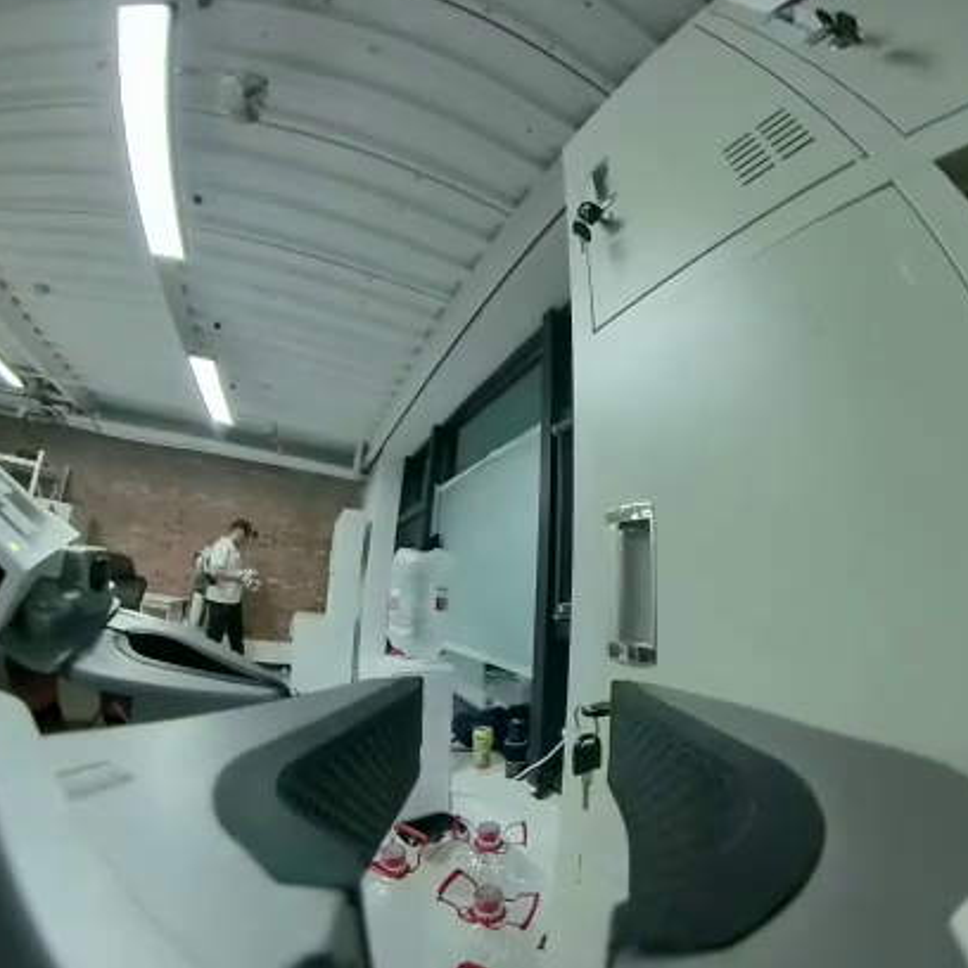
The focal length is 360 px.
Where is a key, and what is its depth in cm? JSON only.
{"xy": [587, 750], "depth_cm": 19.9}
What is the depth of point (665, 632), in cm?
20.4
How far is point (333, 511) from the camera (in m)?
4.371
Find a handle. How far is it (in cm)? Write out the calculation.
Location: (634, 615)
Edges: (632, 504), (632, 663)
Size in the image = 663 - 504 = 159 px
Physical size: about 10.8 cm
Distance = focal length * physical size / size in the image = 360 * 10.8 / 159 = 24.5 cm
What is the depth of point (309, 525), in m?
4.188
